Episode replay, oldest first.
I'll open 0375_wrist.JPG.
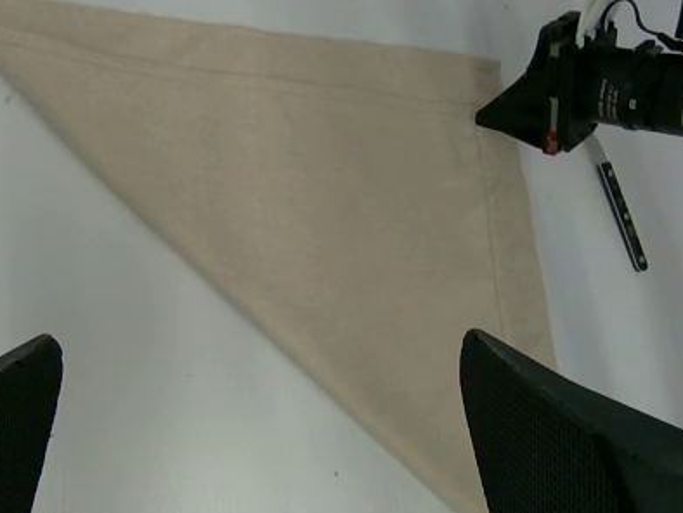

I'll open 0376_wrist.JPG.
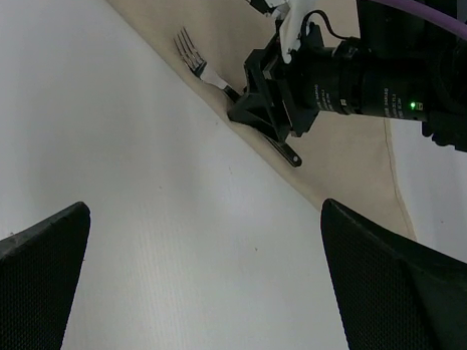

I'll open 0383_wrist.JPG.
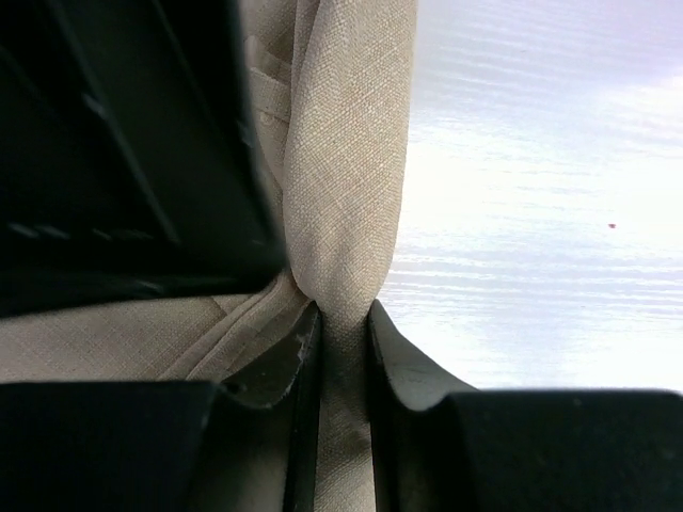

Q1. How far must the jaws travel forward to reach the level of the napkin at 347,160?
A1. 24 mm ahead.

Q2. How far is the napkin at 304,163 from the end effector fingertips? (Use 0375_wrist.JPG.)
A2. I estimate 414 mm.

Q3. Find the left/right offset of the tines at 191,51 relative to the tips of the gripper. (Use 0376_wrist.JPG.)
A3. 13 mm to the left.

